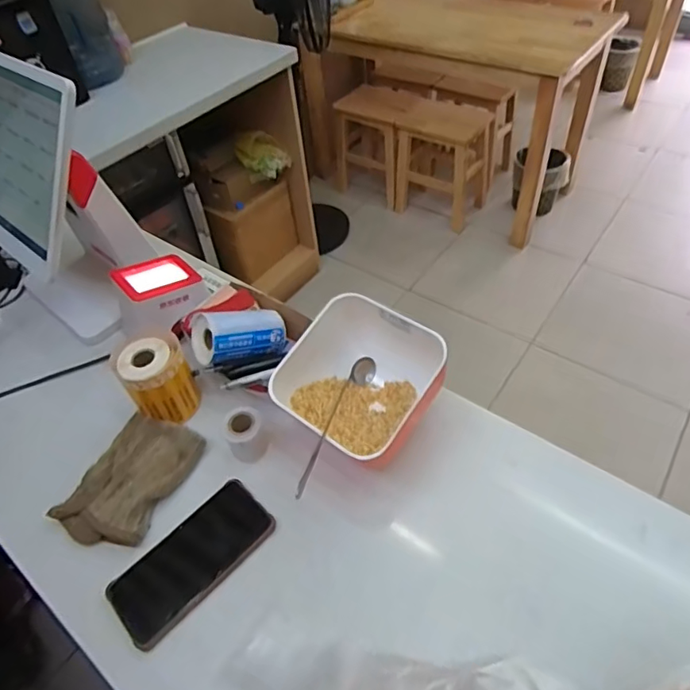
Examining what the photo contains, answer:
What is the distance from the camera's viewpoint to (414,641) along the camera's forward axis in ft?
1.735

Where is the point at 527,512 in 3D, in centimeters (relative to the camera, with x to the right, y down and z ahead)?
(18.6, 16.8, 56.4)

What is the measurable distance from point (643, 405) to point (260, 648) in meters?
1.639

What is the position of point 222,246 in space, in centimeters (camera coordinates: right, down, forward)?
(-43.2, -35.2, 184.2)

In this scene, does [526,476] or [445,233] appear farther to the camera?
[445,233]

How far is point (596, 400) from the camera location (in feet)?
5.930

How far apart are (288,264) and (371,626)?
1690 mm

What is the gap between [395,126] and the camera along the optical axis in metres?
2.266

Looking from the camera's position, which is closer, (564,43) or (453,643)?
(453,643)

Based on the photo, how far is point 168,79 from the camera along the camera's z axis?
5.032 feet

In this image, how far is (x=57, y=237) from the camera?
2.032 ft

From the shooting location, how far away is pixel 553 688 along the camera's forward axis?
0.488m

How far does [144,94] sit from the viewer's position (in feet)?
4.884

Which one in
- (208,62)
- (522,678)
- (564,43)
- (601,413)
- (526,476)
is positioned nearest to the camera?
(522,678)

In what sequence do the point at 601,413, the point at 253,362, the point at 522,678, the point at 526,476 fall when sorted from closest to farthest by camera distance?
the point at 522,678, the point at 526,476, the point at 253,362, the point at 601,413

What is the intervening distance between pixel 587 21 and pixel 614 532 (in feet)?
6.789

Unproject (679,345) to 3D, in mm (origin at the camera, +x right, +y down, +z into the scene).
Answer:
(1197, -9, 1935)

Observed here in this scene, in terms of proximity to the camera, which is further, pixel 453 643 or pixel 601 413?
pixel 601 413

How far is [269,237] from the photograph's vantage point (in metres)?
1.986

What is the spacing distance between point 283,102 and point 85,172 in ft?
3.853

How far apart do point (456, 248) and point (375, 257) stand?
0.364 m

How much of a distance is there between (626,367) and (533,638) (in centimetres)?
159.1

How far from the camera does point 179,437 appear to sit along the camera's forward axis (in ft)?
2.114
